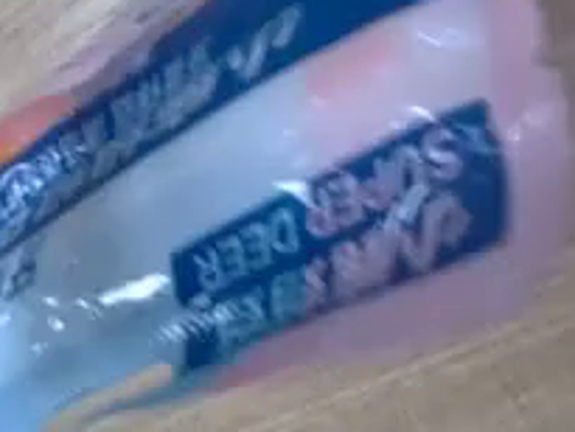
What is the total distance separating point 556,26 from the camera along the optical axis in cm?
22.8

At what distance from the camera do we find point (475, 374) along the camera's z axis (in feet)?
0.878

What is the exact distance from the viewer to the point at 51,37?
0.294 metres

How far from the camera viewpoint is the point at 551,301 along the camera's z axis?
25.1 centimetres
